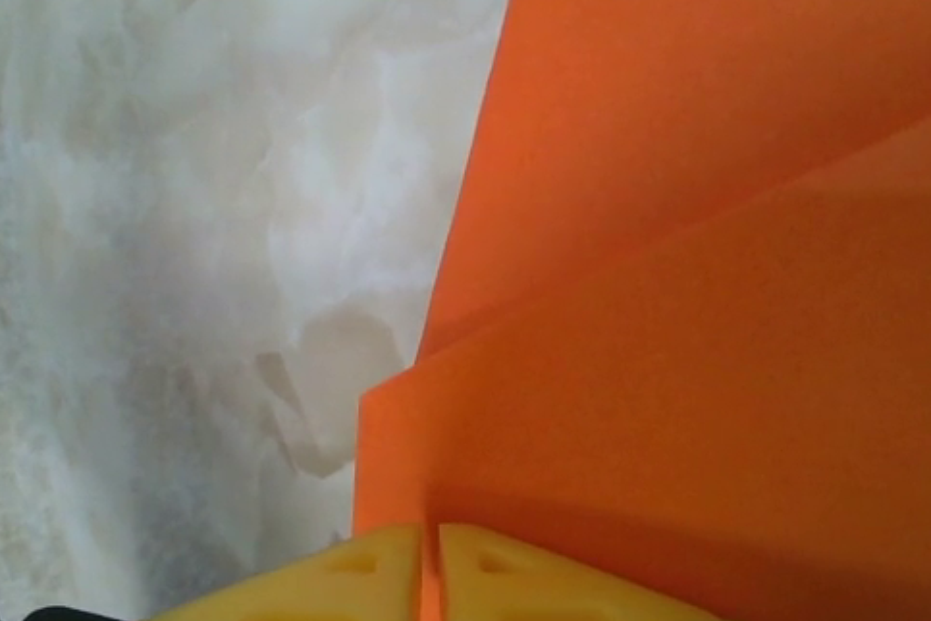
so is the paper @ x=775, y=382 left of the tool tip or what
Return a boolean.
false
